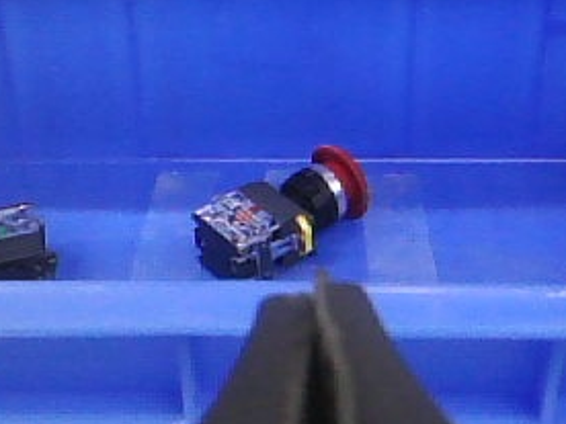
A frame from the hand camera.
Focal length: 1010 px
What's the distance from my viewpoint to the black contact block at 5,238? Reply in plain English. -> Approximately 433 mm.
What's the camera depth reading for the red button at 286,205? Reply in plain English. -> I'd say 457 mm.
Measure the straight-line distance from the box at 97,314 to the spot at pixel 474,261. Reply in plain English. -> I get 305 mm.
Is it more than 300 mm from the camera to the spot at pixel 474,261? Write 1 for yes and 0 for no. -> 1
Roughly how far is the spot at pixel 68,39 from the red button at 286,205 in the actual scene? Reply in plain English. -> Approximately 141 mm.
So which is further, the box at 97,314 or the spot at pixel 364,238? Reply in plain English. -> the spot at pixel 364,238
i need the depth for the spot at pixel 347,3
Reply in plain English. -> The spot at pixel 347,3 sits about 480 mm away.
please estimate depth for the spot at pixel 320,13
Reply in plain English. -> It's 484 mm away.
